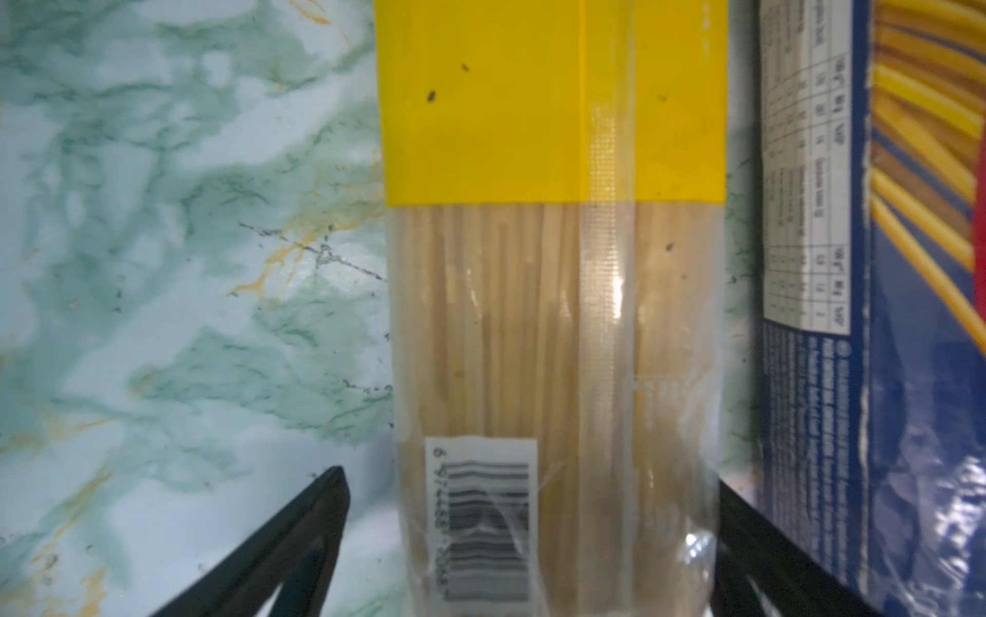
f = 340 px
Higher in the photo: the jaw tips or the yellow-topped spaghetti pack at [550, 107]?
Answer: the yellow-topped spaghetti pack at [550, 107]
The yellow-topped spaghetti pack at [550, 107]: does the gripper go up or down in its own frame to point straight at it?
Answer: up
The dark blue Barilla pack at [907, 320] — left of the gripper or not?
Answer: no
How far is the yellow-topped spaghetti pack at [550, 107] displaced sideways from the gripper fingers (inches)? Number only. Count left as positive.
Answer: -0.3
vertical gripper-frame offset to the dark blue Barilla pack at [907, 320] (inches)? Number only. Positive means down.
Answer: -1.8
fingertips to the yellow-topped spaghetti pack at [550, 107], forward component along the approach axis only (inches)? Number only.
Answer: 0.6
